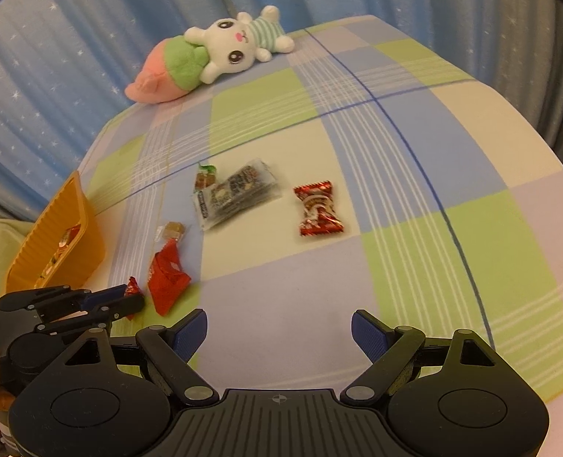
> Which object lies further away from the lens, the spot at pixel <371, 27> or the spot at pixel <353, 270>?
the spot at pixel <371, 27>
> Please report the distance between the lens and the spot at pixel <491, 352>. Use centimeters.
6.2 centimetres
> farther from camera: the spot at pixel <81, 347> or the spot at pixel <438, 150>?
the spot at pixel <438, 150>
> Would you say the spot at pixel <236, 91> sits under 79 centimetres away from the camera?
yes
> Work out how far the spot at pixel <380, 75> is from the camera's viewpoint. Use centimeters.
32.5 centimetres
